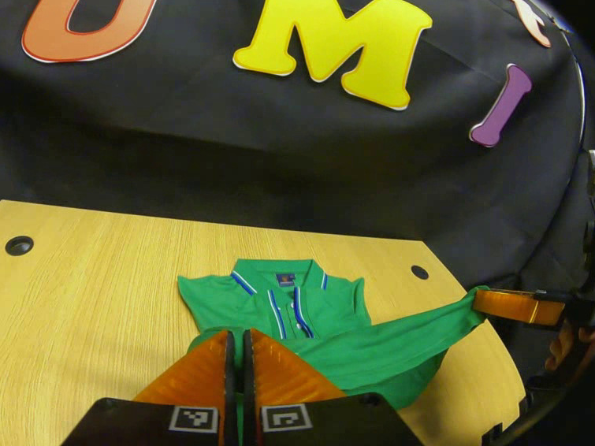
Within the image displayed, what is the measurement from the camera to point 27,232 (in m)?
0.245

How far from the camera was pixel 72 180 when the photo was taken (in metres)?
0.317

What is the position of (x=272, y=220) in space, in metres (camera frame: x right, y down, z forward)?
(-0.050, -0.006, 0.499)

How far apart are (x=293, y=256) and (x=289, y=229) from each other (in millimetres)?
82

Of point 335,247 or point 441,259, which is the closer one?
point 335,247

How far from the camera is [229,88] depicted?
318 mm

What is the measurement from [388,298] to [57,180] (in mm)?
677

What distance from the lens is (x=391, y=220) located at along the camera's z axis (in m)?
0.592

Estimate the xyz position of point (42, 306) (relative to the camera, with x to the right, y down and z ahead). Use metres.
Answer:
(-0.308, 0.123, 0.176)

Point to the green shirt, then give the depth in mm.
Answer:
(298, 312), 345 mm

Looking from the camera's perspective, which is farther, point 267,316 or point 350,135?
point 350,135

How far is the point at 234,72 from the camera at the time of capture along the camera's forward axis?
0.305 metres

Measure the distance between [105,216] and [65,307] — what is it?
9.20 inches

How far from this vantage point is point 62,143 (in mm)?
272

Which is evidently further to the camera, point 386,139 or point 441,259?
point 441,259

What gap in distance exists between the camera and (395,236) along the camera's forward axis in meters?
0.639

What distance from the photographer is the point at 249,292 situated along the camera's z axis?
1.189 feet

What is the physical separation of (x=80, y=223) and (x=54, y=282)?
0.160m

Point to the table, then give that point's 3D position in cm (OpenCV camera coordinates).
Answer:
(65, 312), at (-27.9, 13.0, 19.3)
